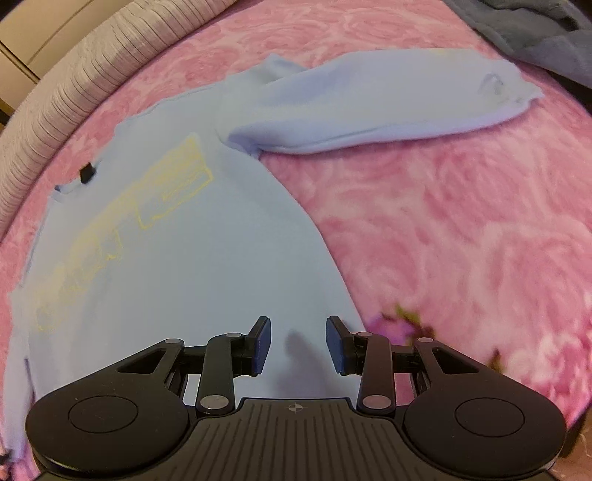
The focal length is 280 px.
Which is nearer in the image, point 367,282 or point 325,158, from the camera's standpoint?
point 367,282

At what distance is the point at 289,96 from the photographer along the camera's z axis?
10.23 inches

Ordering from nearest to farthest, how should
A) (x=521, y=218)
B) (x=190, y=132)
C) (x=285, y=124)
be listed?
(x=521, y=218), (x=285, y=124), (x=190, y=132)

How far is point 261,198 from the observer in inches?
9.72

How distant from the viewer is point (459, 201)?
19.7 cm

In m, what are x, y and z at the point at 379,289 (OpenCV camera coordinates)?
(0.061, 0.024, 0.193)

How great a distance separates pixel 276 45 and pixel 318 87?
175mm

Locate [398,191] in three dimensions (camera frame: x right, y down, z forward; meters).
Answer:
(0.085, -0.054, 0.213)

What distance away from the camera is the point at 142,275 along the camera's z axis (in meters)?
0.265

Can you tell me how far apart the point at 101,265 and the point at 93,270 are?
2.0 centimetres

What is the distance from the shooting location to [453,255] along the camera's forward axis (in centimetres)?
18.5

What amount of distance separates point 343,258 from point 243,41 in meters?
0.411

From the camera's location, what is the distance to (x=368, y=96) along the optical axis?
241mm

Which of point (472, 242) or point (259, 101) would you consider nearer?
point (472, 242)

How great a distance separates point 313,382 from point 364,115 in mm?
238

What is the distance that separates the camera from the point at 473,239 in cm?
18.5

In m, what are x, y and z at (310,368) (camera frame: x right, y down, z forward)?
(0.011, 0.083, 0.193)

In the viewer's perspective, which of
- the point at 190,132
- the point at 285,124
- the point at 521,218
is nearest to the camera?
the point at 521,218

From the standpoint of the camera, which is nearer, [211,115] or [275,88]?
[275,88]

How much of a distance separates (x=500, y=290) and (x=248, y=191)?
23.5cm

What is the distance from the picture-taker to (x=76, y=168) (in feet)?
1.231

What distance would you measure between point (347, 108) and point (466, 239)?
6.52 inches

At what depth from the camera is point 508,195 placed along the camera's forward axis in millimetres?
186
